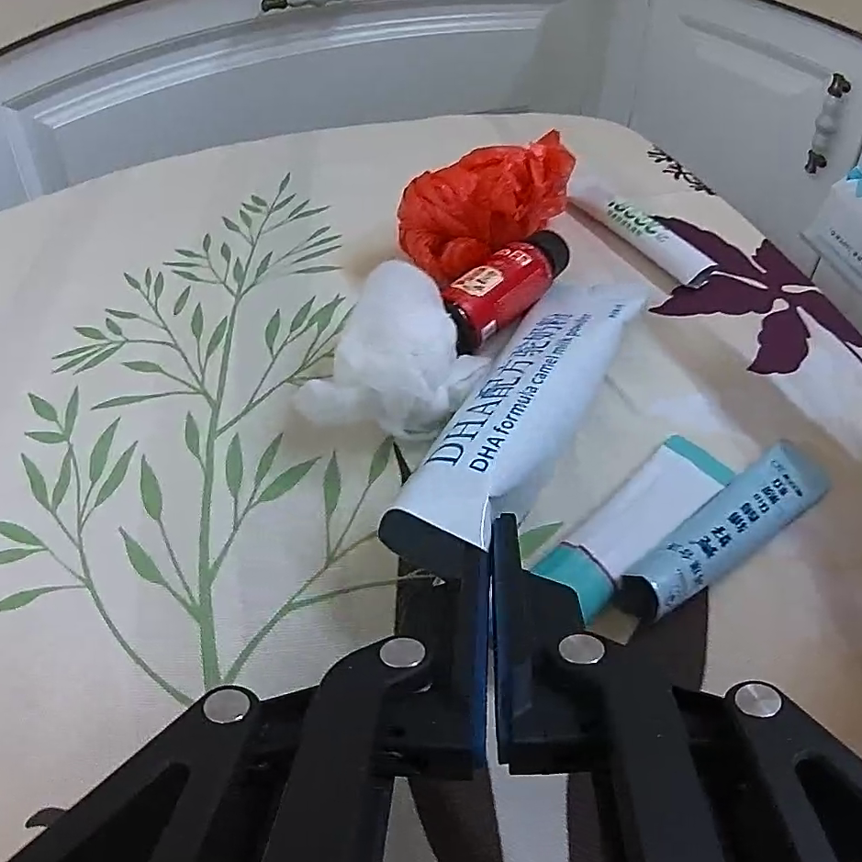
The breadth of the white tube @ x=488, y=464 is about 2.7 cm.
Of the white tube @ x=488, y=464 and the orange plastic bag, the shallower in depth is the white tube.
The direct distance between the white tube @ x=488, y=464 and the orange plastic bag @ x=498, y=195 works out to 11.8 cm.
